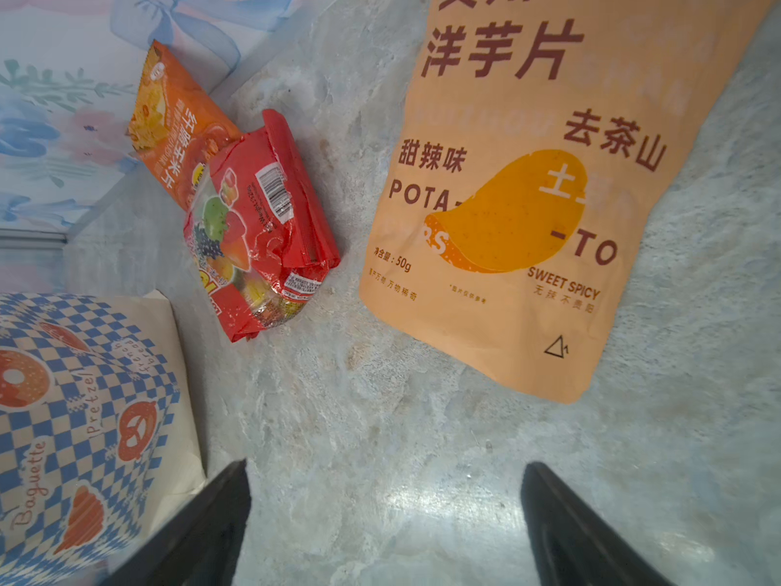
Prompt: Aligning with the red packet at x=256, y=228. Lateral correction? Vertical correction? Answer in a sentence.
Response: Slide 11.4 cm left and 1.1 cm up.

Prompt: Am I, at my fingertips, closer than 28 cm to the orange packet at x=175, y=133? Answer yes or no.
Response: No

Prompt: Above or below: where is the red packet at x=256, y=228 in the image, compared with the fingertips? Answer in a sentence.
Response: In the image, the red packet at x=256, y=228 is above the fingertips.

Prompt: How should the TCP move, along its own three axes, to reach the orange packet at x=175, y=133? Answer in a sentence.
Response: It's 22.9 cm left, 7.4 cm up and 31.5 cm forward in the gripper's frame.

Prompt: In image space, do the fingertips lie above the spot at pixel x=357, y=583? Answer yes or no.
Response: Yes.

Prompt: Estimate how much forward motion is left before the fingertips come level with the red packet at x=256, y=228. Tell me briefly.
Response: Looks like 20.4 cm.

